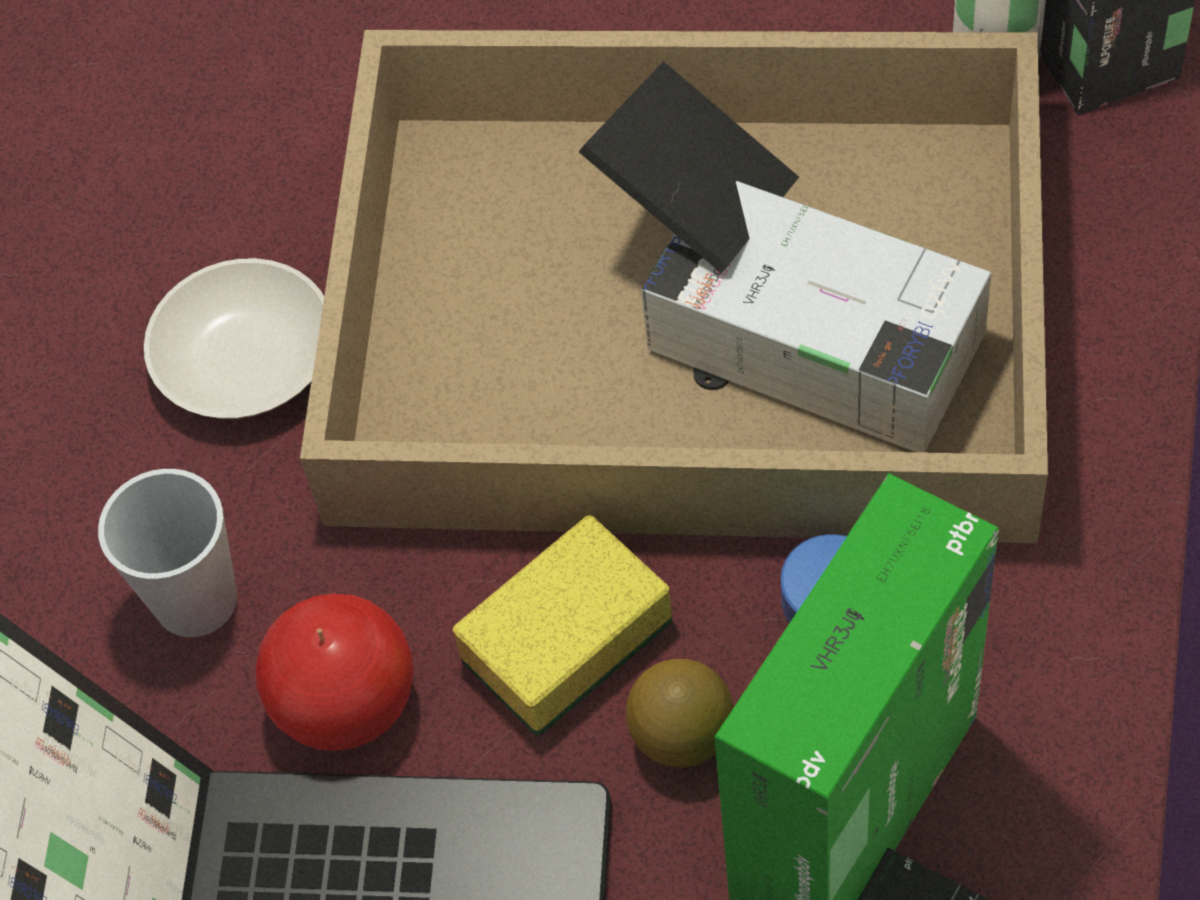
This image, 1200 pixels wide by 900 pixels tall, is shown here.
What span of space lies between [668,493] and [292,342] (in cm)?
26.5

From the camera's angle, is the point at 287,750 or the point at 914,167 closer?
the point at 287,750

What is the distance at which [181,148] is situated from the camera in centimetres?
158.5

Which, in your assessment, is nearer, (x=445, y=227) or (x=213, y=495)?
(x=213, y=495)

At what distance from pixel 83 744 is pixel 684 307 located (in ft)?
1.348

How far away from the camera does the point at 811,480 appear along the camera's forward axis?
4.444 feet

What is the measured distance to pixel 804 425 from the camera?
1443mm

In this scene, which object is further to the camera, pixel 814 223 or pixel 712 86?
pixel 712 86

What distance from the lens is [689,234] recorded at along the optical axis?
55.49 inches

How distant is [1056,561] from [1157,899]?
199mm

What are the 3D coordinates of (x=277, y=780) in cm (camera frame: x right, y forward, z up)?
(-17.1, 134.5, -17.5)

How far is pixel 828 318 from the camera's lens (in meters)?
1.401

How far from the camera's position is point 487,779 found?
1337mm

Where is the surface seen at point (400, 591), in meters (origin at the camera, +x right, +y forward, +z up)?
(-0.111, 1.411, -0.079)

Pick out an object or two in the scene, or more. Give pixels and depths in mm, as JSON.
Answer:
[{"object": "box", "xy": [824, 318], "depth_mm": 1401}, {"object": "sponge", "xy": [563, 624], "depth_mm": 1348}]

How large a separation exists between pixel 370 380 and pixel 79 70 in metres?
0.318

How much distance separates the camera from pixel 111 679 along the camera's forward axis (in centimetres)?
139.7

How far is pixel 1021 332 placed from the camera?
1386 millimetres
